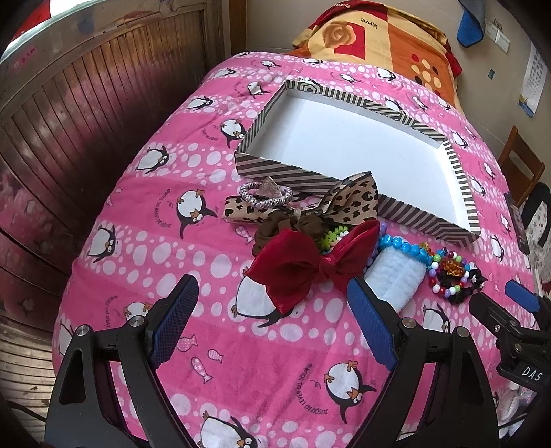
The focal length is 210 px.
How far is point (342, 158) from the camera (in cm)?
26.8
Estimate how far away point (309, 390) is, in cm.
13.9
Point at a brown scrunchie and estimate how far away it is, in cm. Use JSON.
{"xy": [312, 226], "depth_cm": 16.8}
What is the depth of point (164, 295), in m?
0.171
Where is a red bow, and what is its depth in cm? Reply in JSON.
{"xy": [289, 263], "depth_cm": 14.5}
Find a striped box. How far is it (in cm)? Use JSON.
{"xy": [249, 165], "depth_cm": 22.2}
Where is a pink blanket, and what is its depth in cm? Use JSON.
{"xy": [253, 382], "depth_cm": 14.1}
